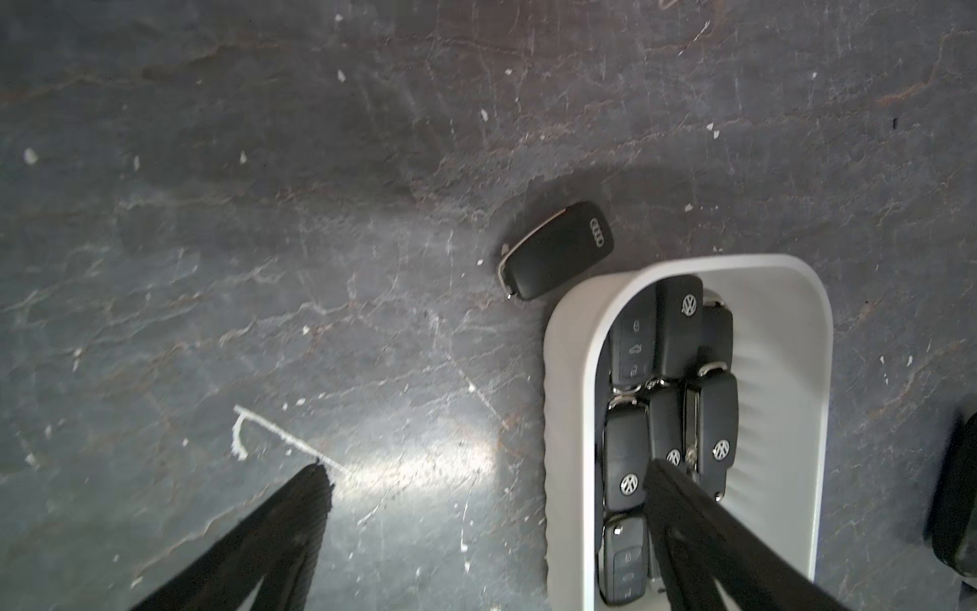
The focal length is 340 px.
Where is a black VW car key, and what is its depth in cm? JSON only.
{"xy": [710, 395], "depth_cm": 21.8}
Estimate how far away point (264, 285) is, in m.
0.162
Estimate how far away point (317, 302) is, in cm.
17.0
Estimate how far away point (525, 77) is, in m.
0.191
